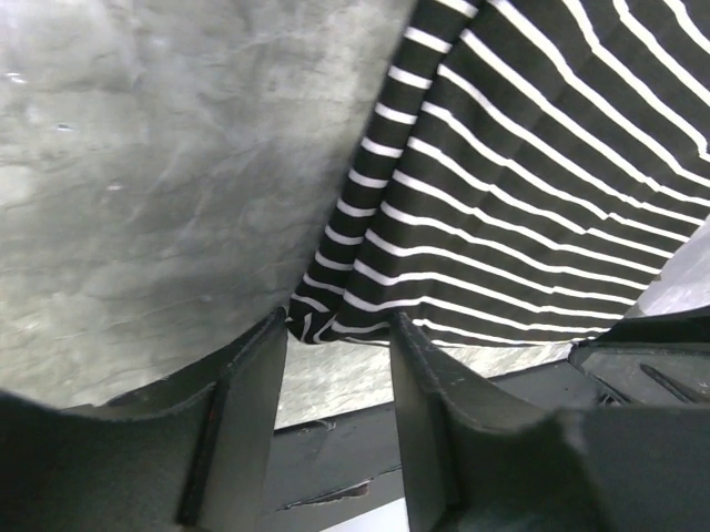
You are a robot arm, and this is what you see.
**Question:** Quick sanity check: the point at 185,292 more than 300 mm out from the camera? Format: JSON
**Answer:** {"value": false}

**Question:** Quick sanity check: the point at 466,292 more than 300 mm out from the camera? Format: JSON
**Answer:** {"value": false}

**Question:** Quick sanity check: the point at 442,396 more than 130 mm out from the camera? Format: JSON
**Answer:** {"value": false}

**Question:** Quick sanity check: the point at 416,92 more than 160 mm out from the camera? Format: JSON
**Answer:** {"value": false}

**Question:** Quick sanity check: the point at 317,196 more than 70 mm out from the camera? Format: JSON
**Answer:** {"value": true}

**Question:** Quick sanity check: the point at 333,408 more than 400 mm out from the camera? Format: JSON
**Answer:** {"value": false}

